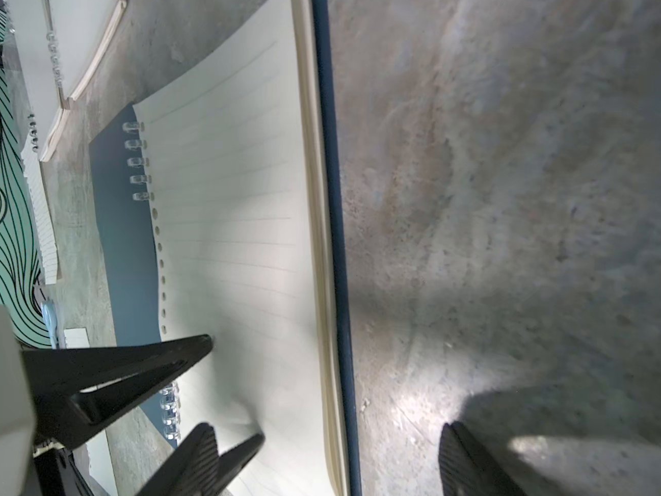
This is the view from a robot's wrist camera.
**Question:** How much distance separates the camera from the spot at pixel x=374, y=490 (mm)? Answer in a sentence.
**Answer:** In this image, the depth of the spot at pixel x=374, y=490 is roughly 126mm.

**Question:** What depth does the camera see the spot at pixel x=405, y=443 at (mm)? Answer in a sentence.
**Answer:** The estimated depth of the spot at pixel x=405, y=443 from the camera is 115mm.

**Question:** Distance from the spot at pixel x=204, y=311 to the spot at pixel x=405, y=443 (mm)? Answer in a sentence.
**Answer:** The distance of the spot at pixel x=405, y=443 from the spot at pixel x=204, y=311 is about 125mm.

